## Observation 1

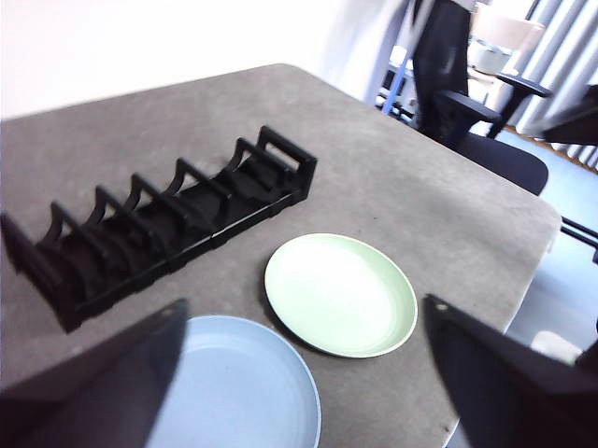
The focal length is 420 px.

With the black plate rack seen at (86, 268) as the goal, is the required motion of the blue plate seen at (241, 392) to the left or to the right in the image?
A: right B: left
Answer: B
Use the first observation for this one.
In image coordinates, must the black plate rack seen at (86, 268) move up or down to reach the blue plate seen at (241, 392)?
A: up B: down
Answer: B
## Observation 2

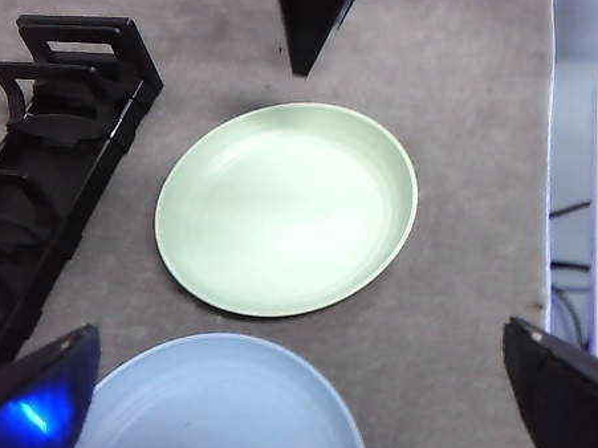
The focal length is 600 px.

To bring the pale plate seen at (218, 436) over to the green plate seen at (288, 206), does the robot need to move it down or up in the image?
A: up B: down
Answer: A
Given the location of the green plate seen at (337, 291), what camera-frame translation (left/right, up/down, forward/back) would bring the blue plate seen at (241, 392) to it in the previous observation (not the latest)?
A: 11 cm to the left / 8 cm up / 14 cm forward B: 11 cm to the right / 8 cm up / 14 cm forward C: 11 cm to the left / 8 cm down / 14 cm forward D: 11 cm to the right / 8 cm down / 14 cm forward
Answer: B
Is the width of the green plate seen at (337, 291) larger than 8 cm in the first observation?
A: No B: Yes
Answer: B
